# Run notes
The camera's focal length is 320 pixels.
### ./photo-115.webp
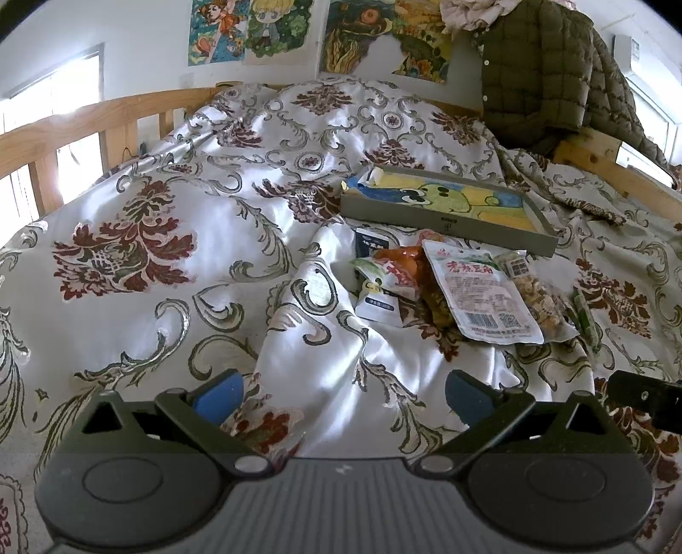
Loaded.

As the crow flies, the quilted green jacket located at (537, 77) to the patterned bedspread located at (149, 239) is 43.0 in.
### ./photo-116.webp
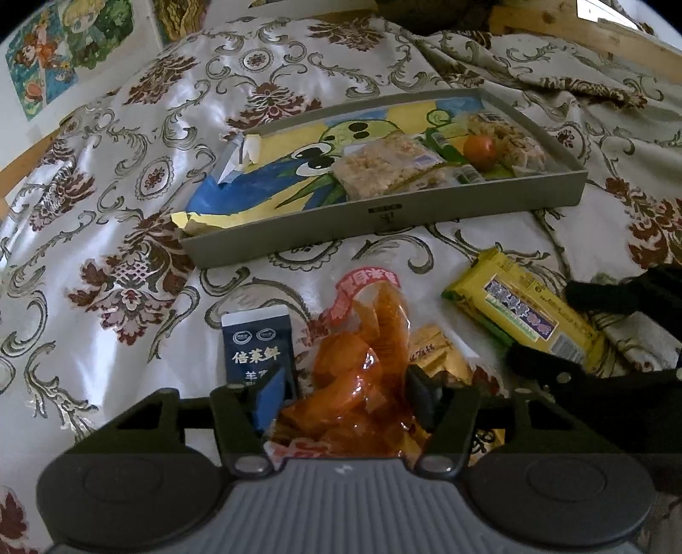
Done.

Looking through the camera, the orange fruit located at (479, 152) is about 9.9 in away.
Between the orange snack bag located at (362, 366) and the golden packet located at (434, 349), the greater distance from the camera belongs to the golden packet.
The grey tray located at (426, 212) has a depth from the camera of 8.8 in.
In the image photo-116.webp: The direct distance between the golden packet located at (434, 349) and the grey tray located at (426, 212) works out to 4.1 in.
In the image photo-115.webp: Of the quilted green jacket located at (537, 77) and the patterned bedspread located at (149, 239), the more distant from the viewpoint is the quilted green jacket.
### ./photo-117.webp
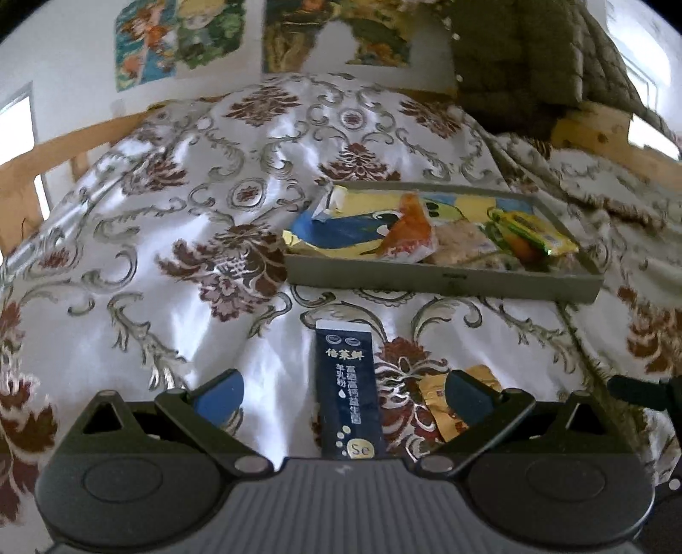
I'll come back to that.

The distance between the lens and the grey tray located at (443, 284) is 11.6 in.
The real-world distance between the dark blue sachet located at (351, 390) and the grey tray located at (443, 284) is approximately 5.8 in.
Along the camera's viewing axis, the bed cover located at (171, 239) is 12.5 in out.
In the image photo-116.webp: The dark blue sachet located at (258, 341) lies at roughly 7.3 in from the camera.
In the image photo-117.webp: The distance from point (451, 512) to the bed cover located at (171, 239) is 14.4 in.
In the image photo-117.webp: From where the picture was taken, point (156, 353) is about 7.5 in away.
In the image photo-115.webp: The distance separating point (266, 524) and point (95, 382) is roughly 8.1 in.
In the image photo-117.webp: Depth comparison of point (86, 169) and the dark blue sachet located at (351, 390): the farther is point (86, 169).
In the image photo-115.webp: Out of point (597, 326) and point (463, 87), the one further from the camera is point (463, 87).
